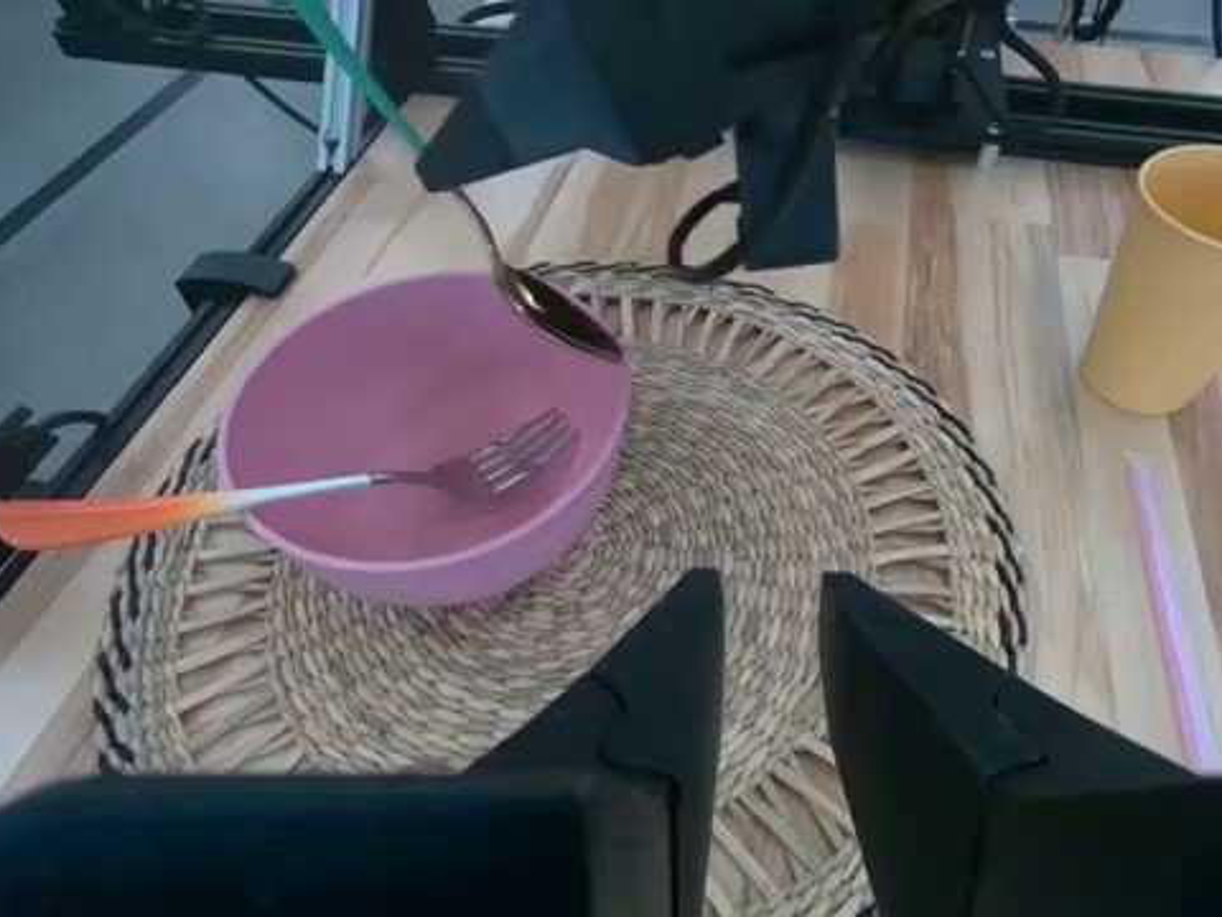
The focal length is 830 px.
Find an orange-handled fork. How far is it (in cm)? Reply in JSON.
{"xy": [39, 523], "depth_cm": 21.0}
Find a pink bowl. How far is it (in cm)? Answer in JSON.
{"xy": [418, 368], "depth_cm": 35.5}
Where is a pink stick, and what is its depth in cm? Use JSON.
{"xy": [1192, 722], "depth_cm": 30.6}
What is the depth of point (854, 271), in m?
0.475
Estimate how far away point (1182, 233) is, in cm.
33.0
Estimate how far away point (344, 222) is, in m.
0.502
